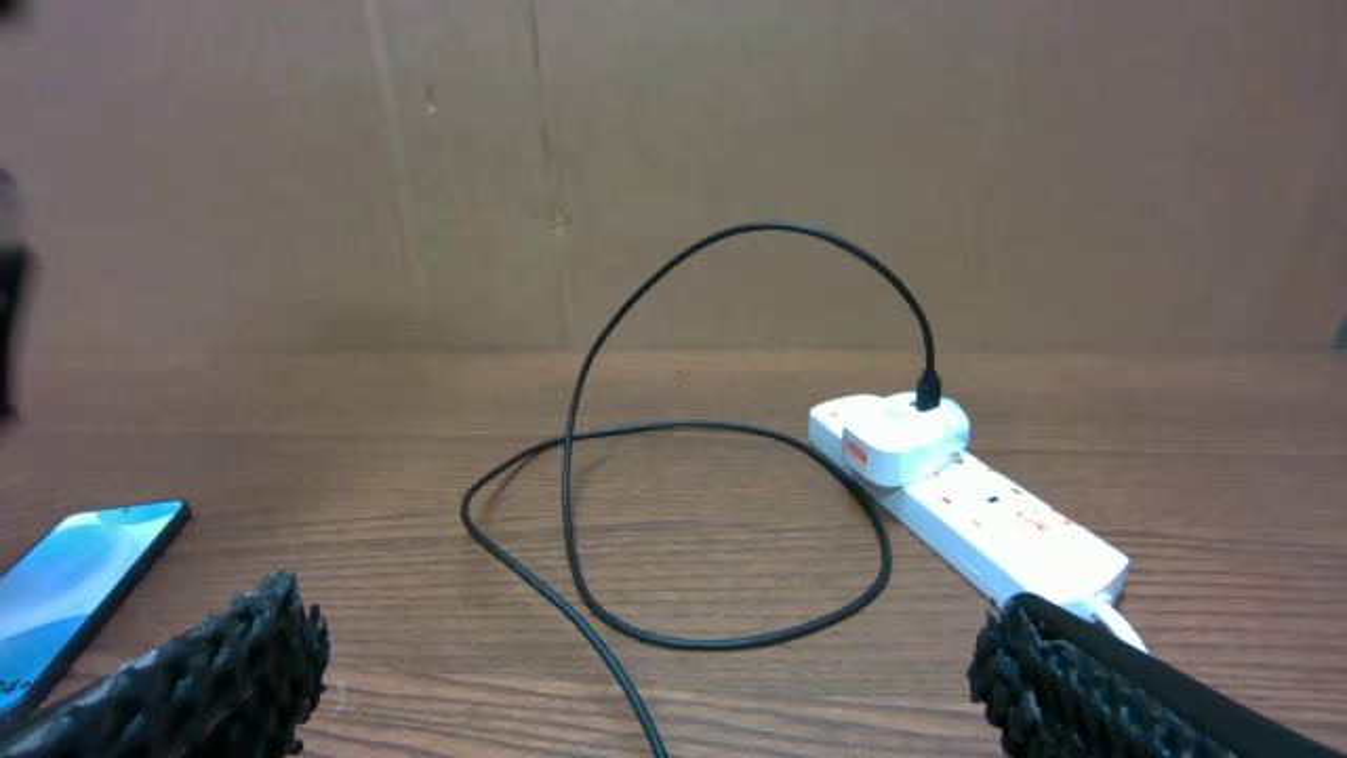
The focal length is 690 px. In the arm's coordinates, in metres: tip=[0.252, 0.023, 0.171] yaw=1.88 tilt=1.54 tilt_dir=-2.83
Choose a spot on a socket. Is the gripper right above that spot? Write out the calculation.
Socket: at (979, 516)
Where the gripper would land: below the image
Error right in the image ≈ 0.152 m
Error up in the image ≈ 0.215 m
Image right, in the arm's axes = (cos(yaw), sin(yaw)) = (cos(1.88), sin(1.88)) = (-0.304, 0.953)
Image up, in the arm's axes = (-sin(yaw), cos(yaw)) = (-0.953, -0.304)
Move = error right · image right + error up · image up = 0.152 · (-0.304, 0.953) + 0.215 · (-0.953, -0.304) = (-0.251, 0.079) m
New position = tip + move = (0.252, 0.023) + (-0.251, 0.079) = (0.001, 0.102) m
Distance to move = √((-0.251)² + 0.079²) = 0.263 m
Lined up (within 0.02 m)? 0.263 ≥ 0.02, so no
